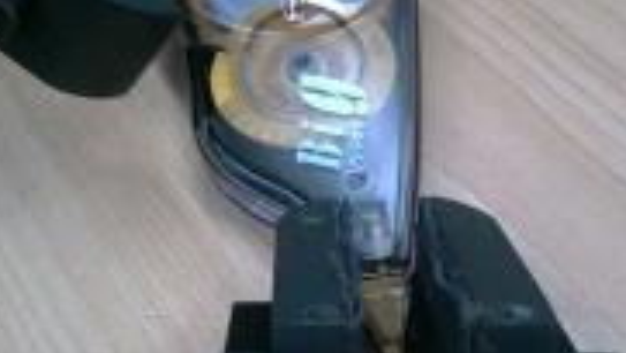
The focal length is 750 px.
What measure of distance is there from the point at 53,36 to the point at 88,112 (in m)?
0.034

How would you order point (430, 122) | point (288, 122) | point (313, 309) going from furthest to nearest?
point (430, 122) → point (288, 122) → point (313, 309)

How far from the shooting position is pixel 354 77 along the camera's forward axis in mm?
107

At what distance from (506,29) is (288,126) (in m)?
0.059

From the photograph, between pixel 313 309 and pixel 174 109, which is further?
pixel 174 109

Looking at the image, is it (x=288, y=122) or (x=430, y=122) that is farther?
(x=430, y=122)

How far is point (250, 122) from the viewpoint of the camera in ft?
0.352

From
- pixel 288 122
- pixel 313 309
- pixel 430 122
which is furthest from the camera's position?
pixel 430 122

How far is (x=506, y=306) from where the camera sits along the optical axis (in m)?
0.073

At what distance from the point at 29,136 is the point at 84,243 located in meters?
0.028

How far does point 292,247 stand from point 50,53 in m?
0.055

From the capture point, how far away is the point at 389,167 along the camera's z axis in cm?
9.9

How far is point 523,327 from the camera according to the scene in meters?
0.070

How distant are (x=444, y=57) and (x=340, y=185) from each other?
5.3 cm

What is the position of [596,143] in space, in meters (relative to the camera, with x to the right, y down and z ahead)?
(0.048, -0.005, 0.126)

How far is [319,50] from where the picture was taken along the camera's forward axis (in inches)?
4.42

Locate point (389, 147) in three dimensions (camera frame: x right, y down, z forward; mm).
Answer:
(10, -4, 100)

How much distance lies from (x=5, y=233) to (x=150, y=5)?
0.051m

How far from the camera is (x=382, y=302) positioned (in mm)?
92

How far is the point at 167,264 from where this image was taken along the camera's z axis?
123 millimetres

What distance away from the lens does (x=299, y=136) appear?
4.07 inches

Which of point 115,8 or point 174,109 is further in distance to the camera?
point 174,109

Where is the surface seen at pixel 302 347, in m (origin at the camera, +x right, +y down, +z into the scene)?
(-0.001, 0.016, 0.070)
